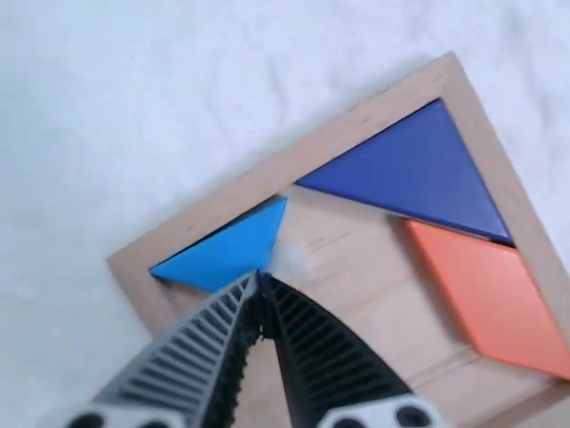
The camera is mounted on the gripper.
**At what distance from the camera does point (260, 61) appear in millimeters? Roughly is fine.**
Around 121 mm

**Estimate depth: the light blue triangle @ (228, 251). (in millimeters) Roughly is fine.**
Around 119 mm

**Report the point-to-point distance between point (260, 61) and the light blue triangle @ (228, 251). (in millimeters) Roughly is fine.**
Around 58 mm

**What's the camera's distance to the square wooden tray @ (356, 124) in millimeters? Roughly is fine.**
Around 114 mm

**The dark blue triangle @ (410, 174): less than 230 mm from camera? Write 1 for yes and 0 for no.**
1

